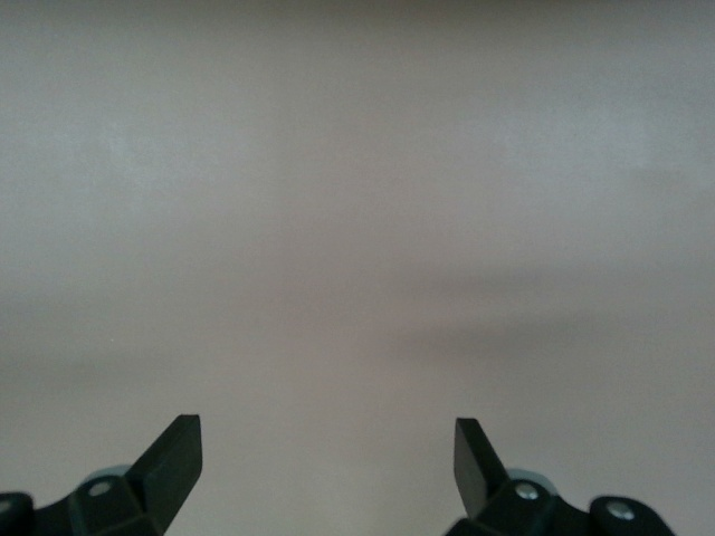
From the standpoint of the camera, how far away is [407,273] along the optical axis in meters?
0.575

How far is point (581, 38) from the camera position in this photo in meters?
0.544

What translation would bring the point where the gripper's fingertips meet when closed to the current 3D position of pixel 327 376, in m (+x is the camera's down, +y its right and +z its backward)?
(0.086, -0.034, -0.426)

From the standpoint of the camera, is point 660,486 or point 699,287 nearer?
point 699,287

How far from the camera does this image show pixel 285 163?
1.779 feet

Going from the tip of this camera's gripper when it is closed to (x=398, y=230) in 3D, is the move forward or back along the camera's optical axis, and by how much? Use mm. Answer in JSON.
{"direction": "forward", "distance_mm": 401}

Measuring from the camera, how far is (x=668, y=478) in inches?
25.73

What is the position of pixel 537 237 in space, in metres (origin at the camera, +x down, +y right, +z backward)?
(-0.044, 0.239, -0.580)

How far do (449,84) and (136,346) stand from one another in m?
0.527

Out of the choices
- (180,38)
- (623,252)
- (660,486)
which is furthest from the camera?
(660,486)

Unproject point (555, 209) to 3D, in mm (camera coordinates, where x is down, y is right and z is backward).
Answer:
(-81, 261, -576)

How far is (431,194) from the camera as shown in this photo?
1.841 ft

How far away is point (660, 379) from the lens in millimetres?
627

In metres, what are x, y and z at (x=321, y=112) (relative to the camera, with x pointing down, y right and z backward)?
(-0.196, -0.049, -0.535)

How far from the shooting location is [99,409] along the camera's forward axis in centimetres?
57.5

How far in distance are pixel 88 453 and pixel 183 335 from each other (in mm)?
215

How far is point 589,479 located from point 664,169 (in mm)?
461

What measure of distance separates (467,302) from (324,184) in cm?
24.7

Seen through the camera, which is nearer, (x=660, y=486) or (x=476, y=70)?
(x=476, y=70)

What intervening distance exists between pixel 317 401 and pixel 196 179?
0.334 m

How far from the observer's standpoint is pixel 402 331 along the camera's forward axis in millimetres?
587

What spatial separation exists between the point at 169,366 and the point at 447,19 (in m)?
0.570

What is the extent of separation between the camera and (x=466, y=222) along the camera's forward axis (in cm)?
57.0

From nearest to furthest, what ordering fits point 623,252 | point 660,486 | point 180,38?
point 180,38
point 623,252
point 660,486

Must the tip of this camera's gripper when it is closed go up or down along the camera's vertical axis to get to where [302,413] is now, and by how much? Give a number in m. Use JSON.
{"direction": "down", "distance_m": 0.139}

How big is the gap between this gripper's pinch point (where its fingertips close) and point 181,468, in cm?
5.4
